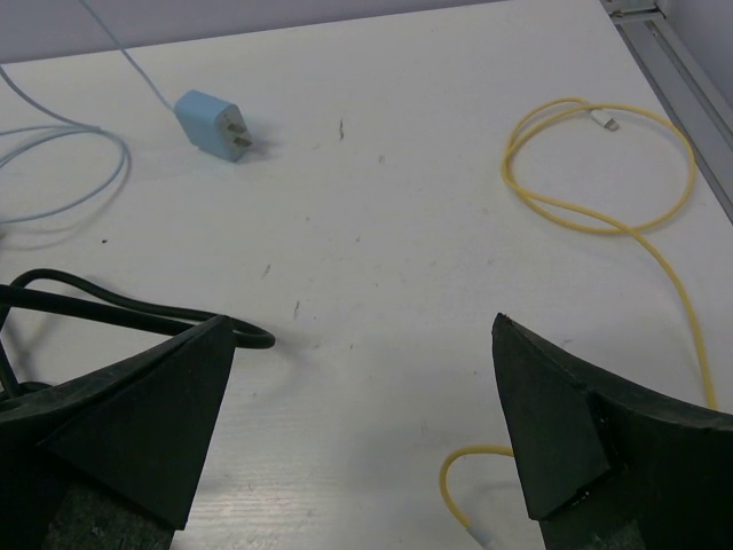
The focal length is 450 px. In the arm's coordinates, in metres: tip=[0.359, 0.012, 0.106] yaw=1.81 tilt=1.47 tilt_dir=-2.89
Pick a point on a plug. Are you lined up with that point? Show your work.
Plug: at (212, 123)
Spot straight below the gripper: (390, 416)
Offset right in the image ~ -0.121 m
Offset up in the image ~ 0.197 m
Image right, in the arm's axes = (cos(yaw), sin(yaw)) = (cos(1.81), sin(1.81)) = (-0.237, 0.972)
Image up, in the arm's axes = (-sin(yaw), cos(yaw)) = (-0.972, -0.237)
Move = offset right * image right + offset up * image up = -0.121 * (-0.237, 0.972) + 0.197 * (-0.972, -0.237) = (-0.163, -0.164) m
Target = tip + move = (0.359, 0.012) + (-0.163, -0.164) = (0.196, -0.152) m
Distance to move = sqrt((-0.163)**2 + (-0.164)**2) = 0.231 m
Lined up (within 0.02 m)? 0.231 >= 0.02, so no
